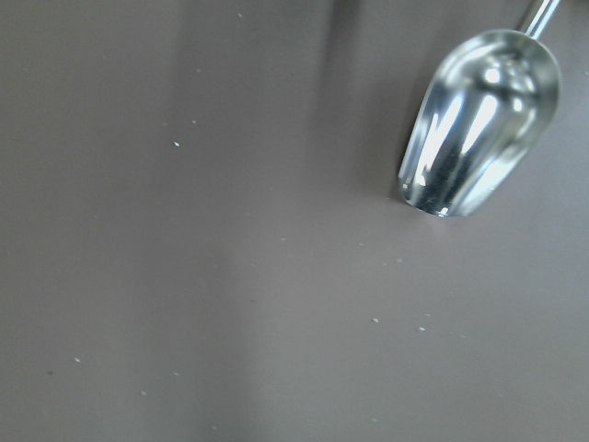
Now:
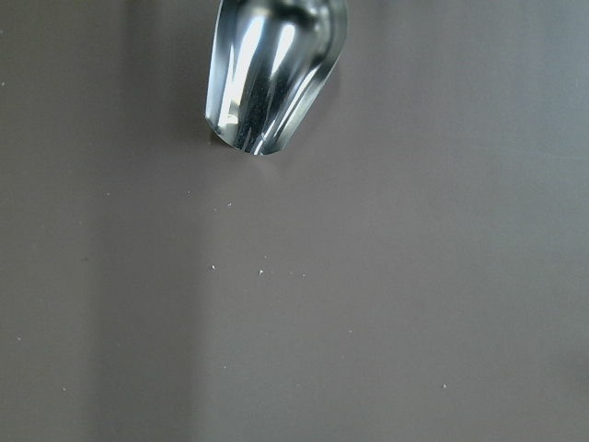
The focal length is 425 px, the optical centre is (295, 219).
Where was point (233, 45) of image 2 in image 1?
[437, 112]
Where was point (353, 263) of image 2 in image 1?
[511, 330]
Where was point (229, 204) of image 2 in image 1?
[399, 261]
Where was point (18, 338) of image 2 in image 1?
[176, 371]
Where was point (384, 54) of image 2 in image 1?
[565, 131]
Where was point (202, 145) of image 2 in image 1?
[381, 199]
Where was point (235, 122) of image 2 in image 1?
[422, 185]
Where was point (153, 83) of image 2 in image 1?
[340, 135]
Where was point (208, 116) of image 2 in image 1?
[400, 176]
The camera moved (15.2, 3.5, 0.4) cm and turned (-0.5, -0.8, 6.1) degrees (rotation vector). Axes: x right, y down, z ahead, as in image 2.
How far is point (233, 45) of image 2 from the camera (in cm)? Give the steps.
Match in image 1: (437, 112)
Lens distortion: small
Corrected for the turn = (437, 112) rotated by (0.5, 0.8, -6.1) degrees = (431, 93)
Shift in x = 431 - 233 = 198 px
Pixels from centre = 431 - 295 = 136 px
Depth = (focal length * move right - pixels from centre * move ahead) / shift = (425 * 15.2 - 136 * 0.4) / 198 = (6460 - 54.4) / 198 = 6405.6 / 198 = 32.4 cm
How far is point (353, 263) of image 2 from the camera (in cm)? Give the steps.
Match in image 1: (511, 330)
Lens distortion: small
Corrected for the turn = (511, 330) rotated by (0.5, 0.8, -6.1) degrees = (529, 303)
Shift in x = 529 - 353 = 176 px
Pixels from centre = 529 - 295 = 234 px
Depth = (focal length * move right - pixels from centre * move ahead) / shift = (425 * 15.2 - 234 * 0.4) / 176 = (6460 - 93.6) / 176 = 6366.4 / 176 = 36.2 cm
